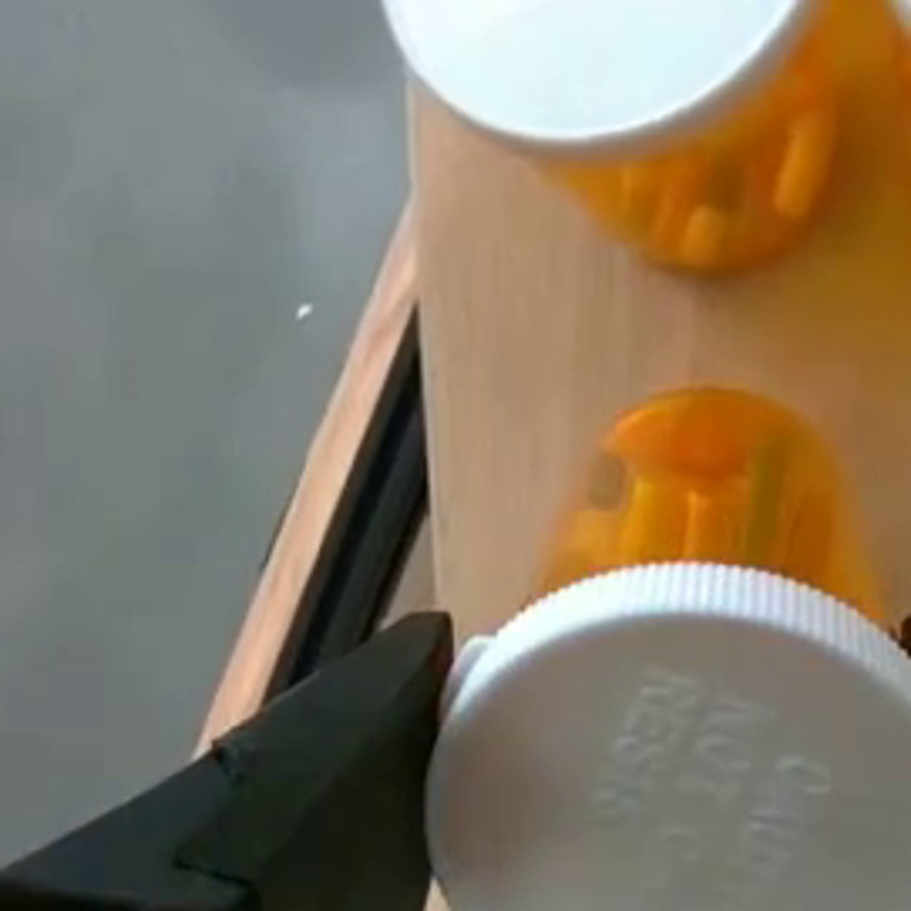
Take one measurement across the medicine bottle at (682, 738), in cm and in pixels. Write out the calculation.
True size ≈ 4.1 cm
Edge pixels: (427, 849), (896, 646)
Size in pixels = sqrt((896 - 427)^2 + (849 - 646)^2) = 511 px
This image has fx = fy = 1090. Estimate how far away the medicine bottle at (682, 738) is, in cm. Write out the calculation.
Distance = focal length * true size / size in pixels = 1090 * 4.1 / 511 = 8.7 cm
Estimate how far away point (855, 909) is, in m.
0.085
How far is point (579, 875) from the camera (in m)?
0.088
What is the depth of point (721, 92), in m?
0.096
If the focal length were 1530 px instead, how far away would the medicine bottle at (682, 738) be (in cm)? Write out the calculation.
Distance = focal length * true size / size in pixels = 1530 * 4.1 / 511 = 12.3 cm
